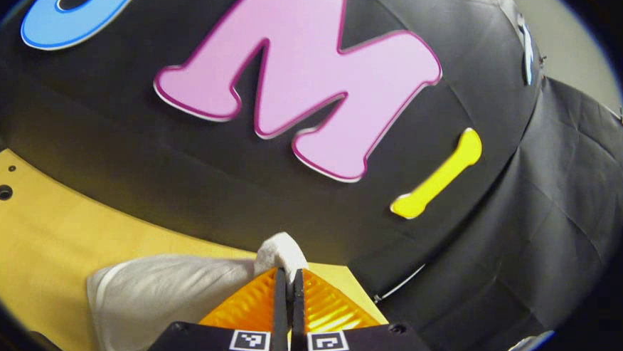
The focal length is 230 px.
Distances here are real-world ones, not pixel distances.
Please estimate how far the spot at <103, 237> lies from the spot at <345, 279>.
67 cm.
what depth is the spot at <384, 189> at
44 cm.
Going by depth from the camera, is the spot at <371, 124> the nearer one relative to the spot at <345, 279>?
Yes.
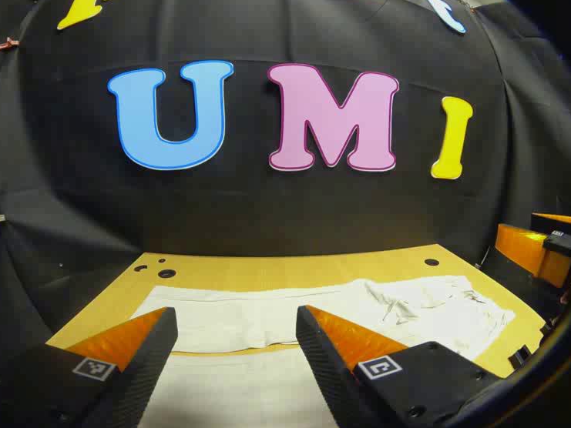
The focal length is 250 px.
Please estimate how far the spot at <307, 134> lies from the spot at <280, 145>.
7 cm.
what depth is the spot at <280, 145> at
52 cm.
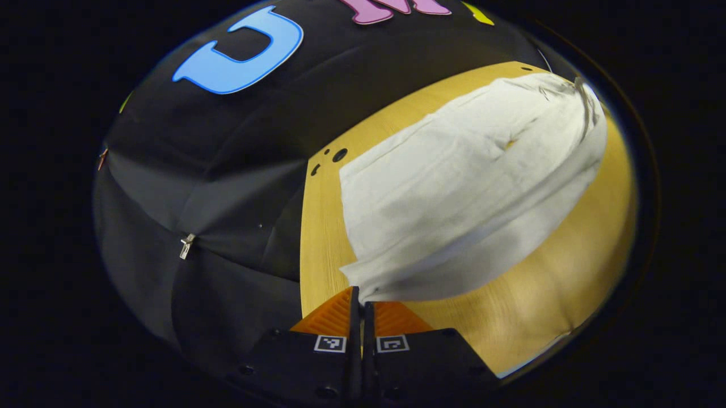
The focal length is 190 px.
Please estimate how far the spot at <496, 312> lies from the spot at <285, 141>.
55 cm.
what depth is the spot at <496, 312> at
10 cm.
